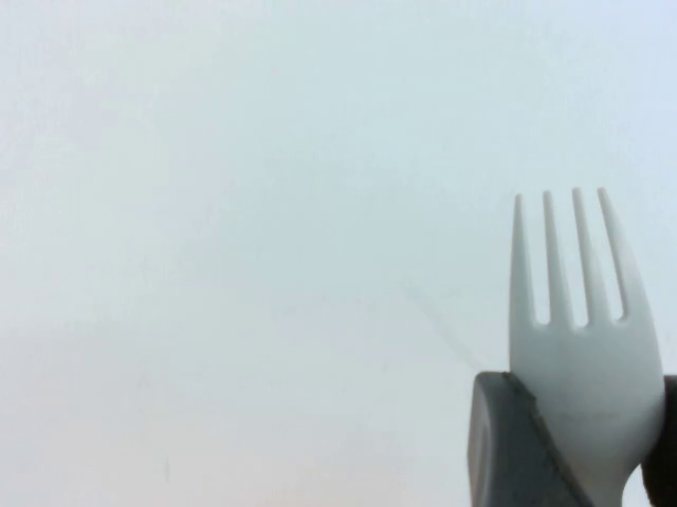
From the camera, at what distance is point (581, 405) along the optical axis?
117mm

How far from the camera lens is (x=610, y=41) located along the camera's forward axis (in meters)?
0.35

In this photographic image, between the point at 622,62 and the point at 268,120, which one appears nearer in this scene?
the point at 268,120

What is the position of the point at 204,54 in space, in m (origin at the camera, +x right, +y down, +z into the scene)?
(-0.050, -0.080, 0.245)

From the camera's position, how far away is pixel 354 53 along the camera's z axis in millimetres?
288

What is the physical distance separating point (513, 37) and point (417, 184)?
0.303ft

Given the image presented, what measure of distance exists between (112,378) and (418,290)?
153mm

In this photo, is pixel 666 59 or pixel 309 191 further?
pixel 666 59

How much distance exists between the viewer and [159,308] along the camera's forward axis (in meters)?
0.25

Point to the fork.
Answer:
(585, 386)

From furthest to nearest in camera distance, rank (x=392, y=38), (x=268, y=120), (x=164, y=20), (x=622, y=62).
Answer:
(x=622, y=62), (x=392, y=38), (x=268, y=120), (x=164, y=20)

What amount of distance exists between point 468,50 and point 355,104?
71mm

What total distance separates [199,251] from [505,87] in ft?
0.60

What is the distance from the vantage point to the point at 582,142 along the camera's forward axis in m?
0.35

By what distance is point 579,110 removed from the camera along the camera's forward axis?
1.129 feet

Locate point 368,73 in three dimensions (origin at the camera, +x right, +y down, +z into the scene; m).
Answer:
(0.016, -0.087, 0.293)

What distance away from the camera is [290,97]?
270 millimetres

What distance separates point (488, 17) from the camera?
0.32 meters
